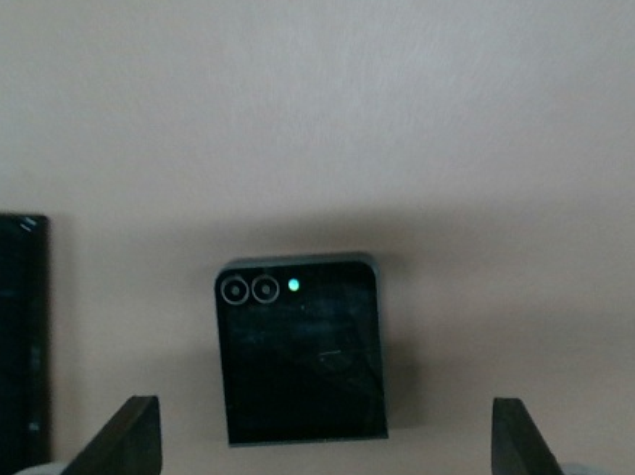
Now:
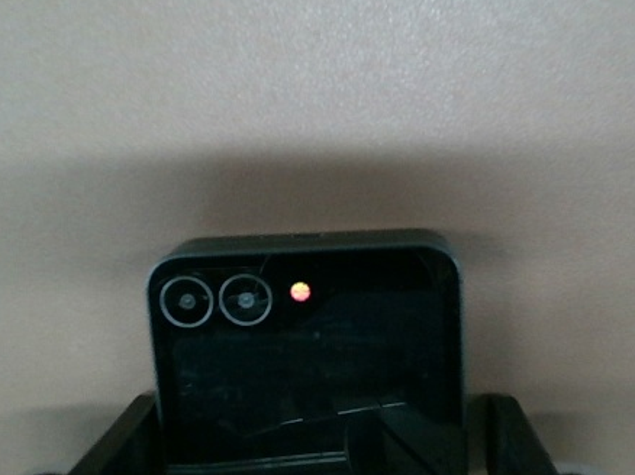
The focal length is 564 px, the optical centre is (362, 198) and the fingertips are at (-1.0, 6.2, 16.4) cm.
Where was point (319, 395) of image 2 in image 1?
[305, 341]
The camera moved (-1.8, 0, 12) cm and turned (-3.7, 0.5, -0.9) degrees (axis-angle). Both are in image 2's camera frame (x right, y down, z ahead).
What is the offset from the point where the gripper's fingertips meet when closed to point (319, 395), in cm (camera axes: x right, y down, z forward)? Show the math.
In image 1: (305, 341)
Lens distortion: small
Without the rotation = (305, 341) rotated by (3.7, -0.5, 0.9) degrees = (299, 302)
Disparity in y = 302 - 395 = -93 px
Pixels from centre = 302 - 198 = 104 px
Depth = (focal length * move down - pixels from centre * move ahead) / disparity = (564 * 0 - 104 * 12) / (-93) = (0 - 1248) / (-93) = -1248 / (-93) = 13.4 cm
Right of the camera = (x - centre x) * depth / focal length = (319 - 362) * 13.4 / 564 = -1.0 cm
Down from the camera = (y - centre y) * depth / focal length = (395 - 198) * 13.4 / 564 = 4.7 cm
Offset = (right, down, depth) - fingertips = (-1.0, 4.7, 13.4) - (-1.0, 6.2, 16.4) = (0.0, -1.5, -3.0) cm
Is that point where the fingertips would close? maybe
